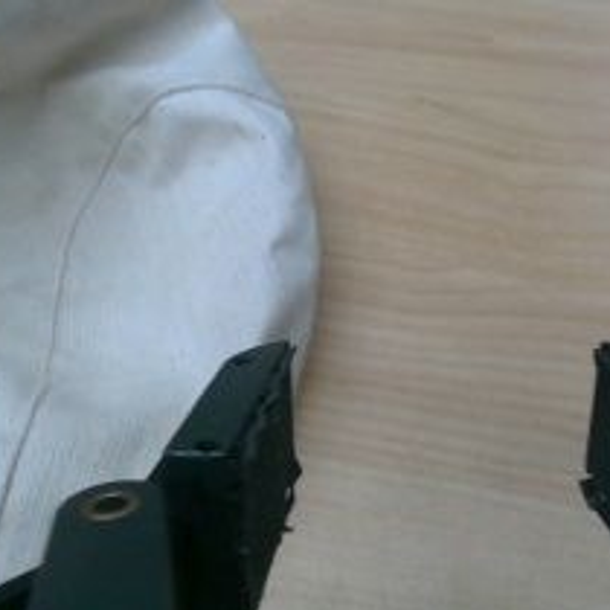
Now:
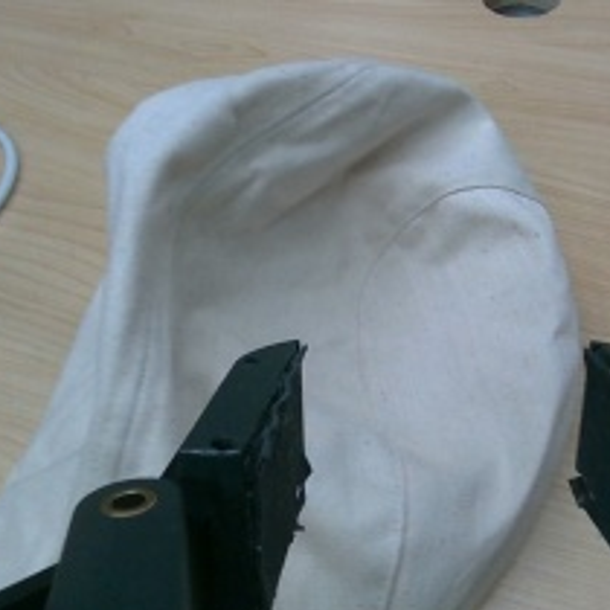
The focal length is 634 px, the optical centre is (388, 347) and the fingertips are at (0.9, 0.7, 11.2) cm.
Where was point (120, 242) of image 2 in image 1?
out of view
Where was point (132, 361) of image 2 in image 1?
out of view
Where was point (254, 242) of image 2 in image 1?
out of view
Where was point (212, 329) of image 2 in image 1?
out of view
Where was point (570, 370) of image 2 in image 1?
[294, 286]
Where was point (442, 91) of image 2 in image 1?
out of view
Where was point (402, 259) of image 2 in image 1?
[125, 187]
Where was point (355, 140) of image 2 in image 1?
[13, 20]
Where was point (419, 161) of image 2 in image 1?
[132, 65]
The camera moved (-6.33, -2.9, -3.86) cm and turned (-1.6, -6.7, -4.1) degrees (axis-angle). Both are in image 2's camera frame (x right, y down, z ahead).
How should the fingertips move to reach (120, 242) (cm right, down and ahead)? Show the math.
In image 1: out of view, so can't triangulate
Depth: about 15.0 cm
Right of the camera = (x - centre x) * depth / focal length = (120 - 388) * 15.0 / 634 = -6.3 cm
Down from the camera = (y - centre y) * depth / focal length = (242 - 347) * 15.0 / 634 = -2.5 cm
From the fingertips = (right, down, depth) - fingertips = (-6.3, -2.5, 15.0) - (0.9, 0.7, 11.2) = (-7.2, -3.2, 3.8) cm
If I closed now, would that point be between the fingertips? no
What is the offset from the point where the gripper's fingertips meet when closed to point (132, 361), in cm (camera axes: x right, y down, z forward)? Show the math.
In image 1: out of view, so can't triangulate
Depth: about 14.5 cm
Right of the camera = (x - centre x) * depth / focal length = (132 - 388) * 14.5 / 634 = -5.9 cm
Down from the camera = (y - centre y) * depth / focal length = (361 - 347) * 14.5 / 634 = 0.3 cm
From the fingertips = (right, down, depth) - fingertips = (-5.9, 0.3, 14.5) - (0.9, 0.7, 11.2) = (-6.8, -0.4, 3.3) cm
If I closed now, would that point be between the fingertips? no
